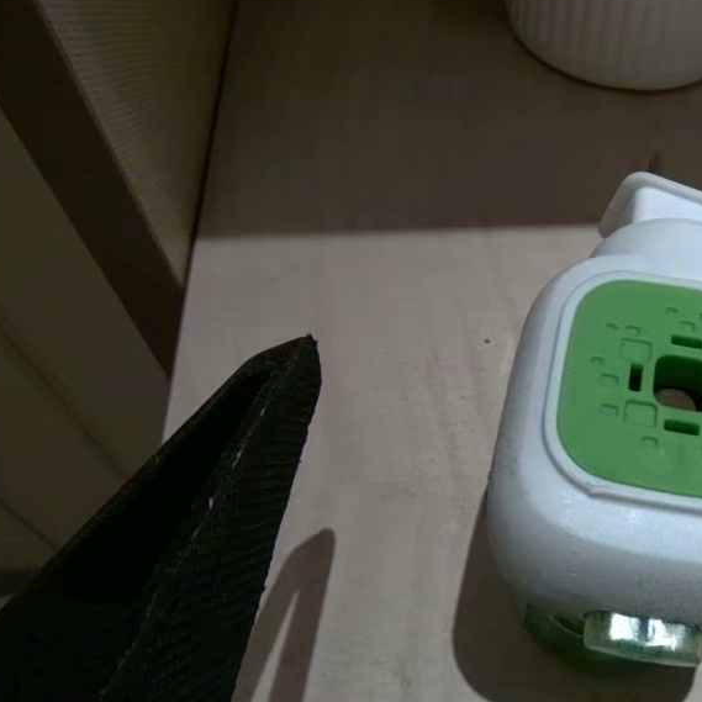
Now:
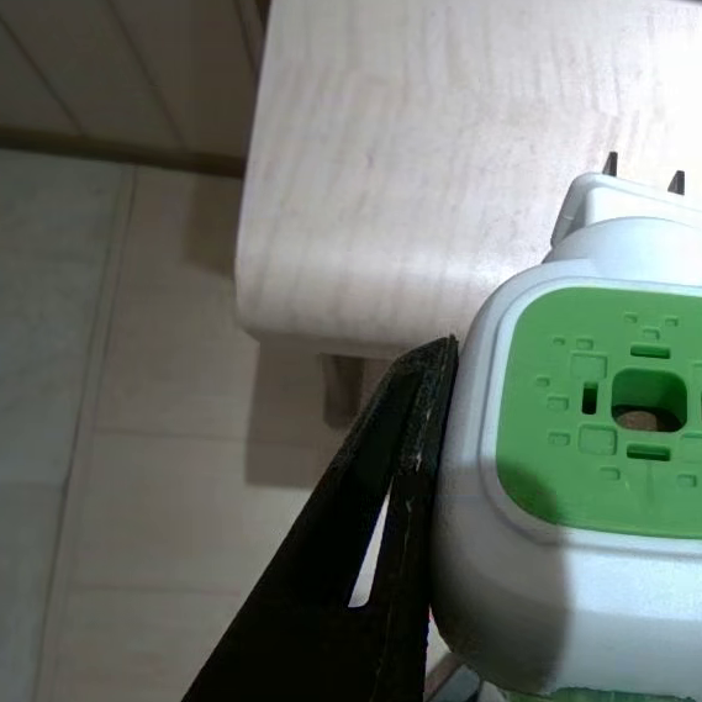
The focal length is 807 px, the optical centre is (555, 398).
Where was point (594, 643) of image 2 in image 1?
moved
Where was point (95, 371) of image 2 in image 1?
out of view
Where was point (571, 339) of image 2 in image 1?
moved
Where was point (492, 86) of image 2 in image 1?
hidden
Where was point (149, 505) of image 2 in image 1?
out of view
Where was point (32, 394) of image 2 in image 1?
out of view
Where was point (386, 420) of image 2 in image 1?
on the gripper
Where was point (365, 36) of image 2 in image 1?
[372, 408]
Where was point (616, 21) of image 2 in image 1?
out of view
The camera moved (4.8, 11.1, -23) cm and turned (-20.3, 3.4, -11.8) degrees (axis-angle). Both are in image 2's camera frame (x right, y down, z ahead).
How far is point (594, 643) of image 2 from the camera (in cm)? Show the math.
Same point in image 1: it moved, so can't triangulate
Depth ≈ 8.8 cm
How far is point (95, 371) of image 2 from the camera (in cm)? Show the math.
Same point in image 1: out of view, so can't triangulate
Depth ≈ 109.5 cm
